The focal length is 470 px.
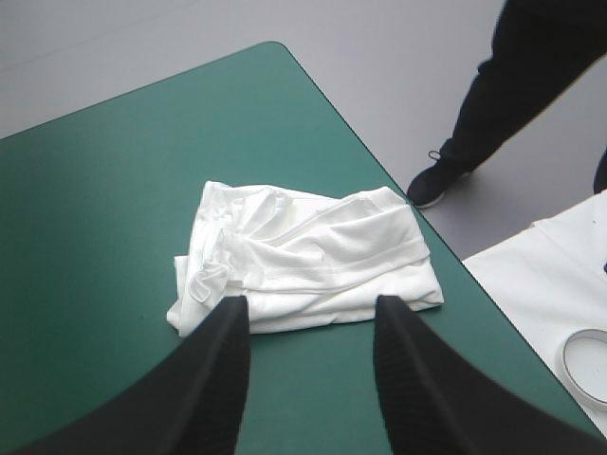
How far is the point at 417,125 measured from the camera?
155.8 cm

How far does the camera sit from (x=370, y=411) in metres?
0.426

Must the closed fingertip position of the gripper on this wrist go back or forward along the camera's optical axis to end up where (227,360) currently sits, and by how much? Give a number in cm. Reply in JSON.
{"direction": "back", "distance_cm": 2.7}

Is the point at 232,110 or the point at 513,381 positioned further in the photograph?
the point at 232,110

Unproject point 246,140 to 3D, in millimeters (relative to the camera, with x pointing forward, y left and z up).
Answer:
(646, 78, 89)

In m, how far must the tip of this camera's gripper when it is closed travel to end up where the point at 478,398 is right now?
0.055

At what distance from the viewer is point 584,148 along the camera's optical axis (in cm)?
152.1

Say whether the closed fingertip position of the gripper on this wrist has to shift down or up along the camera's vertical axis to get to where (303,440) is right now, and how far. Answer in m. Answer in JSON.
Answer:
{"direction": "down", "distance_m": 0.176}

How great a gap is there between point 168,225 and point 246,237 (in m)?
0.109

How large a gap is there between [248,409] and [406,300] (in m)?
0.186

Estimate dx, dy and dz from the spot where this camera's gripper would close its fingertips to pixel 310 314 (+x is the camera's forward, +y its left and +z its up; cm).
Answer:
(35.4, -0.6, -7.8)

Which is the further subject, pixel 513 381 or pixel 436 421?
pixel 513 381

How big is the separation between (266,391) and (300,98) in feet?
1.361

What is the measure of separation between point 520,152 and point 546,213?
0.243 meters

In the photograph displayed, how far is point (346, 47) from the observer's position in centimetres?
183.7

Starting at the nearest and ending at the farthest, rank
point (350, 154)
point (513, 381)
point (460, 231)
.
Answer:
point (513, 381)
point (350, 154)
point (460, 231)

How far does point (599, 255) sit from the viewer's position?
59.4cm

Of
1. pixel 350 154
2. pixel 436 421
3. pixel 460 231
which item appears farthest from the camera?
pixel 460 231

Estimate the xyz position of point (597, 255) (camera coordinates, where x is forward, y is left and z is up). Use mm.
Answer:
(595, -371, -63)

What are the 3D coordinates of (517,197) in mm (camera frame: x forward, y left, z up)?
(1434, -652, 24)

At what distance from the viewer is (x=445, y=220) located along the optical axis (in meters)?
1.408

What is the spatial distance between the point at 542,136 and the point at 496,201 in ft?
1.076

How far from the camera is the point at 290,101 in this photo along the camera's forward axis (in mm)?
685

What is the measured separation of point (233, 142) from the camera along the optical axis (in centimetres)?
64.6

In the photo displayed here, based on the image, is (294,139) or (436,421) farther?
(294,139)

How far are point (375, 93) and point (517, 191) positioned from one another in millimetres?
580

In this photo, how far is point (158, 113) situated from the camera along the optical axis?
0.697 metres
